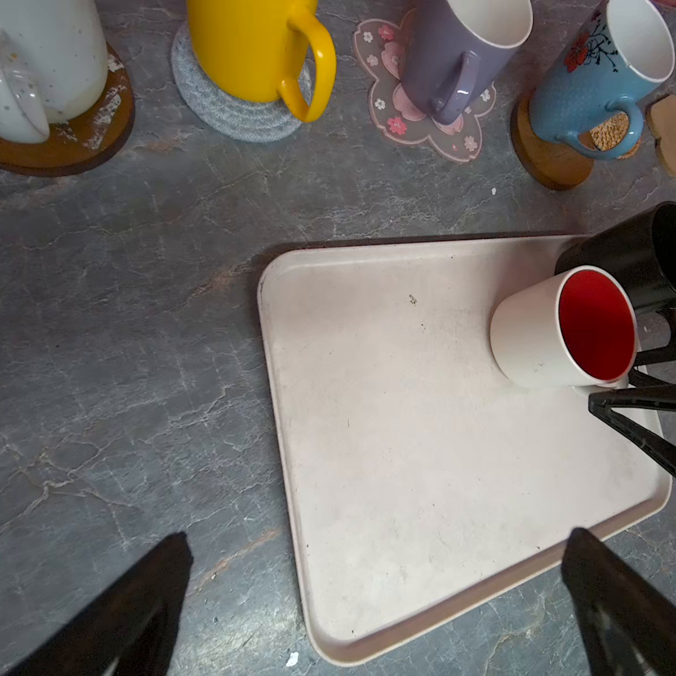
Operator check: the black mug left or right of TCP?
right
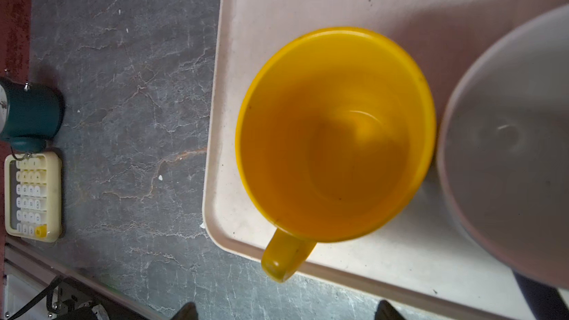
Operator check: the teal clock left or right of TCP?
left
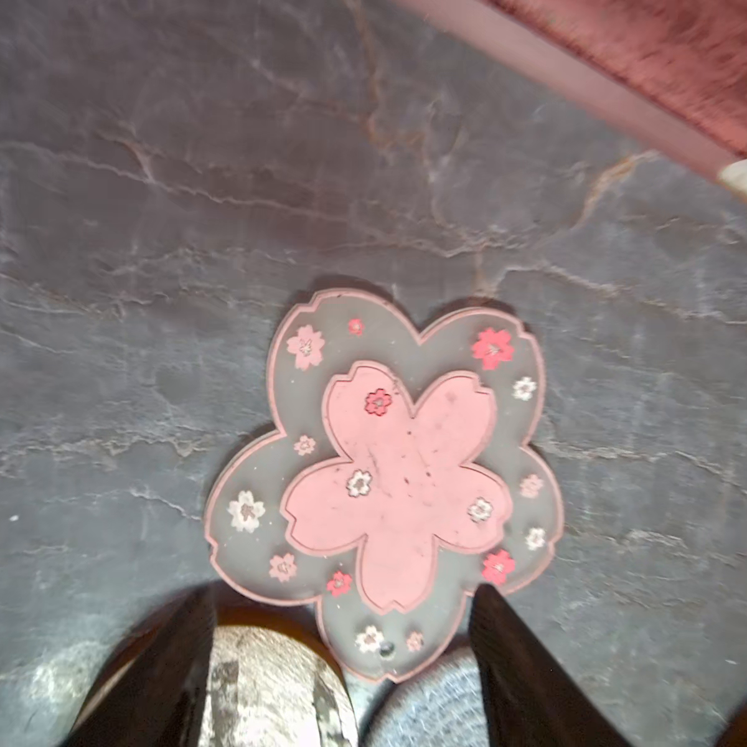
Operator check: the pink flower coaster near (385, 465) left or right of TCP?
right
